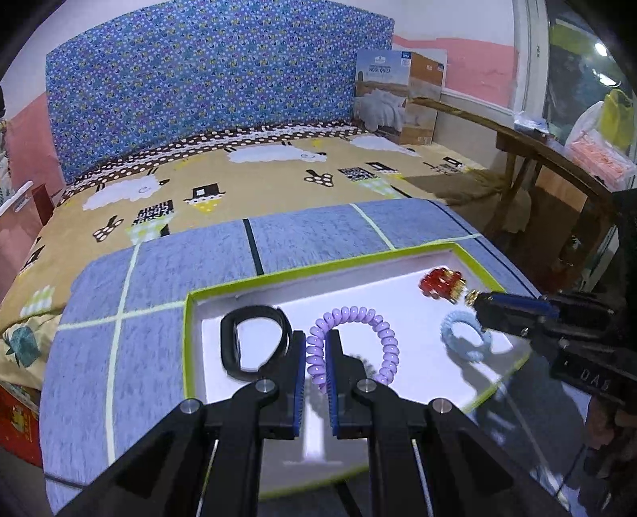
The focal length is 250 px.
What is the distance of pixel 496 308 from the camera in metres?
0.124

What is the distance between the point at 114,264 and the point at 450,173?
1.010m

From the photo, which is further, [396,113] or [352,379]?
[396,113]

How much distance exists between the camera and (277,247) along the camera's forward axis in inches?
10.77

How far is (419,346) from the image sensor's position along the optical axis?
0.600 ft

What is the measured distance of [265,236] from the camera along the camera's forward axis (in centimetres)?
28.9

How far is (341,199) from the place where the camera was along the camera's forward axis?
536 millimetres

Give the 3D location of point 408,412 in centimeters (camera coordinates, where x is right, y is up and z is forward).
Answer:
(3.0, -5.0, 6.6)

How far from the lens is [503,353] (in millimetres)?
173

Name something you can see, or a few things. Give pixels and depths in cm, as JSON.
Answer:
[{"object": "tray", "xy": [255, 282], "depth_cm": 19.4}]

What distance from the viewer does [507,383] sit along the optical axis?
14.9cm

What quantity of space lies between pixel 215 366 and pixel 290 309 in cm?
8.0

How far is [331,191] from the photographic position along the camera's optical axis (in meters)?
0.567

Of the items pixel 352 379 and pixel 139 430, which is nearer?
pixel 352 379

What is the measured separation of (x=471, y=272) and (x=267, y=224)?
9.94 inches

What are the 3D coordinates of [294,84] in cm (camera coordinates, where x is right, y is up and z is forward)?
(-12.2, 92.9, 106.8)

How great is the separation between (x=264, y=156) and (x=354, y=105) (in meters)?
0.823

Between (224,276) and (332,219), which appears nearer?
(224,276)
